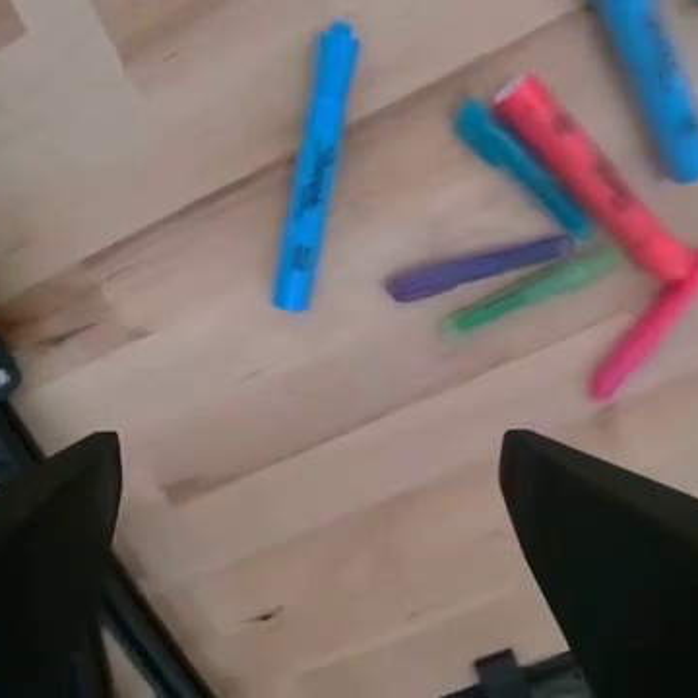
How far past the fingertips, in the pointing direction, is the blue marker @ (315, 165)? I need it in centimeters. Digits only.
18.1
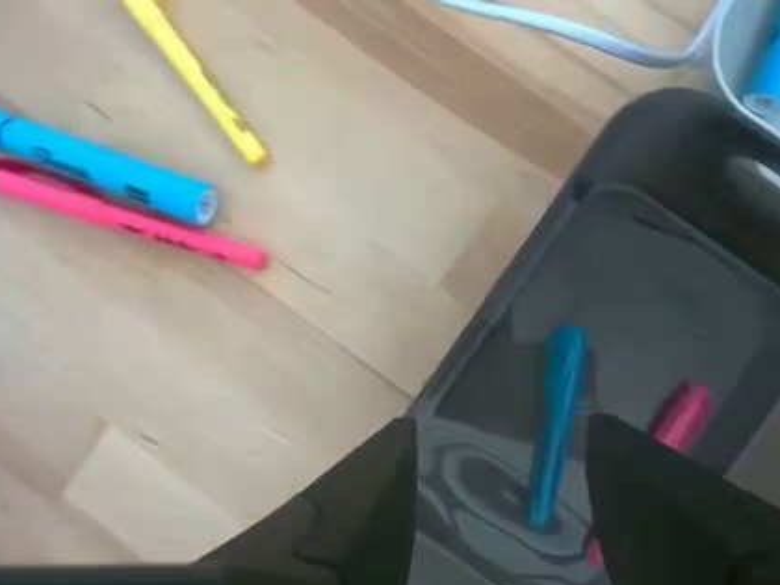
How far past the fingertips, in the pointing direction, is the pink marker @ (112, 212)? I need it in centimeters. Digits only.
16.6
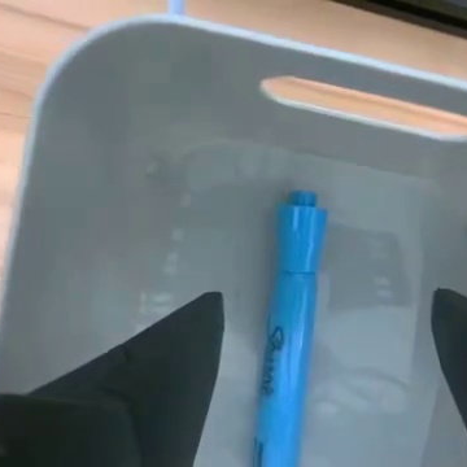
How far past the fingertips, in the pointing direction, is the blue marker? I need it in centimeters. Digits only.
3.2
